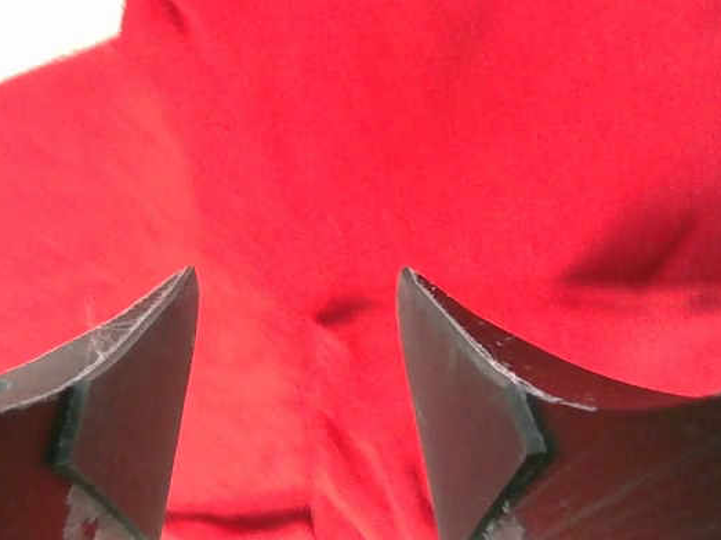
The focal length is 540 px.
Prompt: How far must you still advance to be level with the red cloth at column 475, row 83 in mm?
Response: Something like 80 mm.

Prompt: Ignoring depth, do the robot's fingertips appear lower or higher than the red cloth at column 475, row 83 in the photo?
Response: The robot's fingertips are lower in the photo.

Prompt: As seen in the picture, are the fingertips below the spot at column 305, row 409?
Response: No.

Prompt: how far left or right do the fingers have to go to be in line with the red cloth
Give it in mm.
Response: My estimate is 65 mm to the right.

